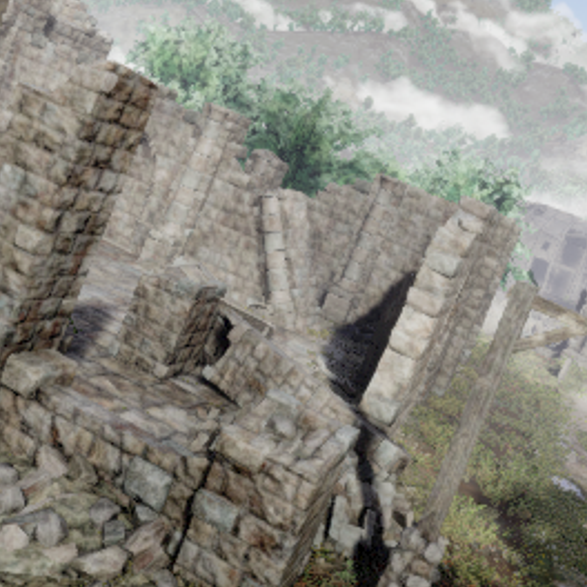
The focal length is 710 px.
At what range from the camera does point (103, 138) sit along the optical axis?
10.0 meters

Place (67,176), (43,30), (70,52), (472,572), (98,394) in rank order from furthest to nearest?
(43,30) → (70,52) → (98,394) → (472,572) → (67,176)

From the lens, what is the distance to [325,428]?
32.1 feet

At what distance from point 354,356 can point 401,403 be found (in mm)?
7810

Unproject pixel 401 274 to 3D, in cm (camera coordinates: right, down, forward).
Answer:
(433, -88, 2791)

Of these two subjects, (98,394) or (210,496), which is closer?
(210,496)

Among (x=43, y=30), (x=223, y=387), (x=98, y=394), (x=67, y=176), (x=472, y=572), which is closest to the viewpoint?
(x=67, y=176)

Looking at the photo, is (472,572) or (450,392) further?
(450,392)

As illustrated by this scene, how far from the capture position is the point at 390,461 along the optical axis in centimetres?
1360

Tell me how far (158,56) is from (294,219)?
19.8 metres

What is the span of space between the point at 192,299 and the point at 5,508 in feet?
20.6

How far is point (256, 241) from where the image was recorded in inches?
966

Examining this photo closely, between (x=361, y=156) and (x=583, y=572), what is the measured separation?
23.3 m

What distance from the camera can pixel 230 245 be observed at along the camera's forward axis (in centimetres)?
2488

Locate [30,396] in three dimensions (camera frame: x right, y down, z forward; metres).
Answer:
(-3.55, 1.32, 10.33)

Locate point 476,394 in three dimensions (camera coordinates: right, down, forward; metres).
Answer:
(2.42, 1.26, 9.35)

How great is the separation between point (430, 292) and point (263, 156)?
1539 cm

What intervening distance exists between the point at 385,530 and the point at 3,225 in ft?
24.3

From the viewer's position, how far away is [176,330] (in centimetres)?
1485

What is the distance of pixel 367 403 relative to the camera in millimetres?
15240

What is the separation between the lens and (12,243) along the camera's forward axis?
395 inches

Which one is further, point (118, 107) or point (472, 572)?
point (472, 572)

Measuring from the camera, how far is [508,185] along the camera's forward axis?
31910 mm
